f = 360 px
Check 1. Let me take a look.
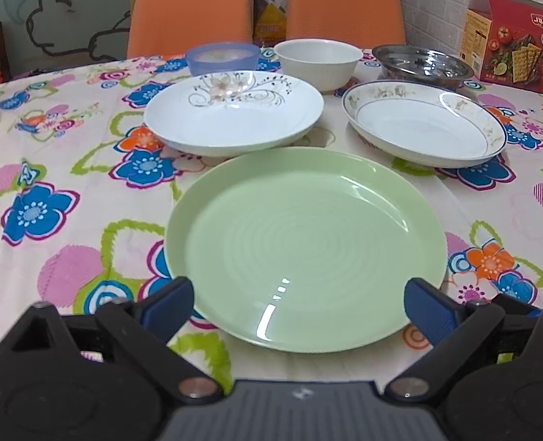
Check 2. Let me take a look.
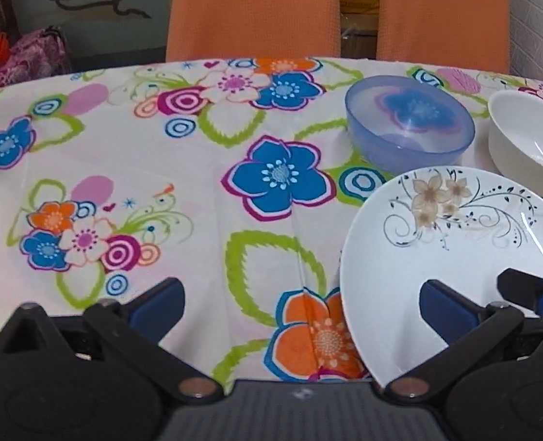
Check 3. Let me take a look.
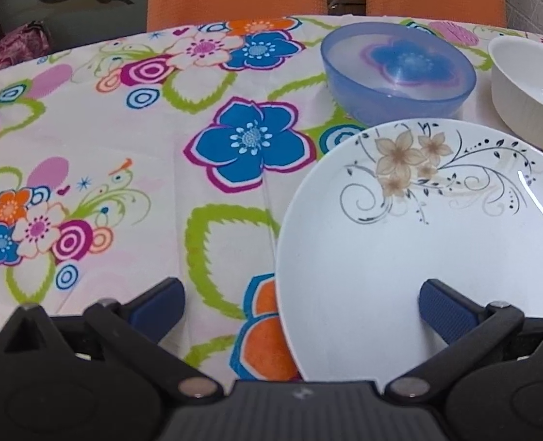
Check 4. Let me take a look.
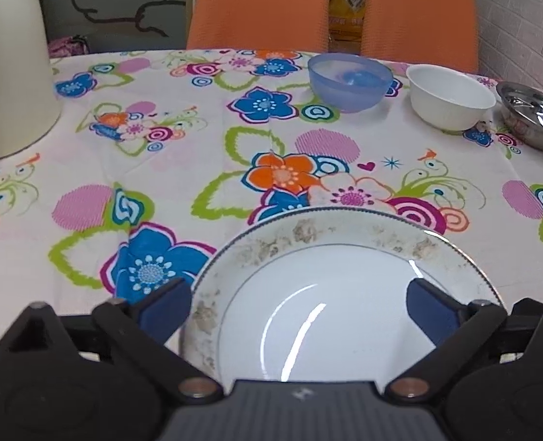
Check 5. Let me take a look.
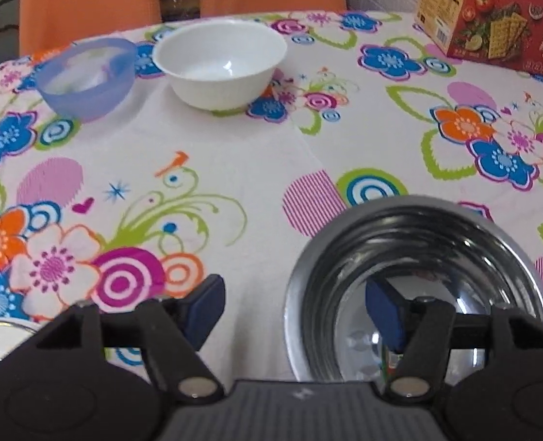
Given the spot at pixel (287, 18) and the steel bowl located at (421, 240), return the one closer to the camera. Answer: It looks like the steel bowl located at (421, 240) is nearer.
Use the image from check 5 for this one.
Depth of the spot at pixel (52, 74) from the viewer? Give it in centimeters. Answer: The camera is 27.5 cm from the spot at pixel (52, 74).
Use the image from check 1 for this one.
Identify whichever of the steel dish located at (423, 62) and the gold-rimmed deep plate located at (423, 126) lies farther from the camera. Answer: The steel dish, it's more distant.
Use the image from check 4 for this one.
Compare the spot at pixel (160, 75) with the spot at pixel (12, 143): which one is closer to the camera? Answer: The spot at pixel (12, 143).
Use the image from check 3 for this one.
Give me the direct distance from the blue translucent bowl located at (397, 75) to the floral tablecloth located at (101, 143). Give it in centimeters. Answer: I'd say 21.7 cm.
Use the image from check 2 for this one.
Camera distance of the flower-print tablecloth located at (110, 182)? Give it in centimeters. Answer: Around 25.4 cm.
